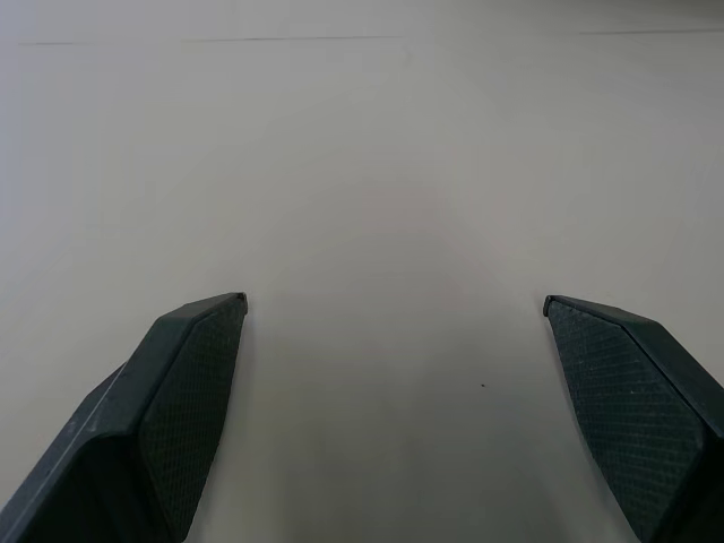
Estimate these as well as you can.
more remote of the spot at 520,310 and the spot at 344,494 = The spot at 520,310
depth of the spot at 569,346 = 88 mm
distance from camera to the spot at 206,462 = 74 mm
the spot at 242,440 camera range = 87 mm
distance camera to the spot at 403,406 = 92 mm
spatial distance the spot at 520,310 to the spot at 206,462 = 75 mm
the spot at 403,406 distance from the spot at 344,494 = 21 mm
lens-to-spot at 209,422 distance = 76 mm
